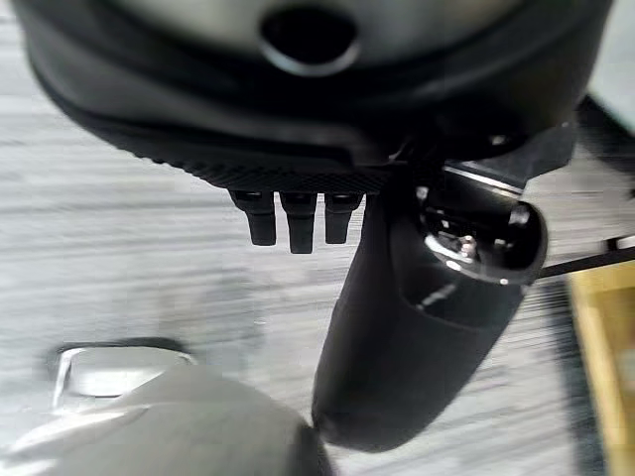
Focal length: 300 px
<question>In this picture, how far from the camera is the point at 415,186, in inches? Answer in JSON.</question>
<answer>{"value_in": 2.4}</answer>
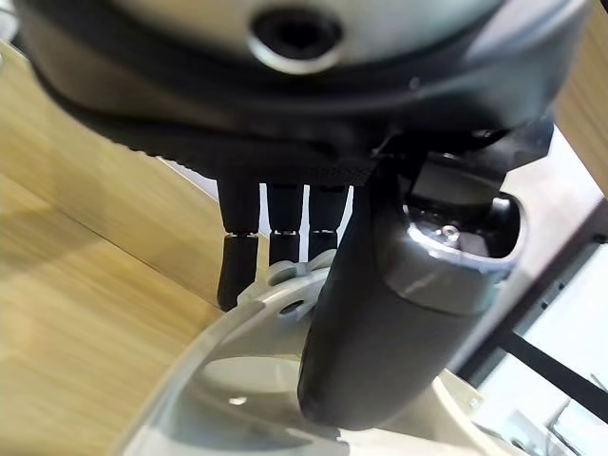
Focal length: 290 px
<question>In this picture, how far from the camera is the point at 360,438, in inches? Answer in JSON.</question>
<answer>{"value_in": 4.4}</answer>
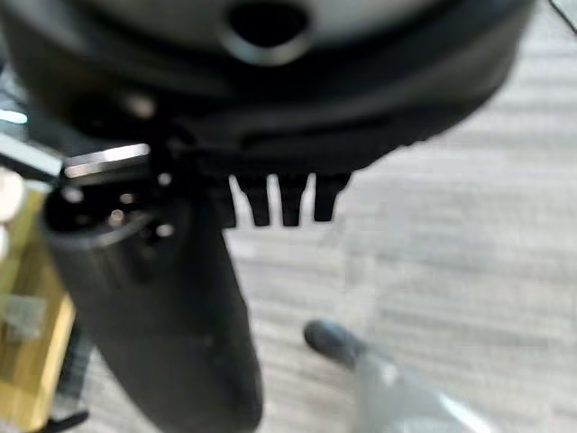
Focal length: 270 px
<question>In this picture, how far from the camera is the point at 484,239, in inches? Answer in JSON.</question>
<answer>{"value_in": 21.7}</answer>
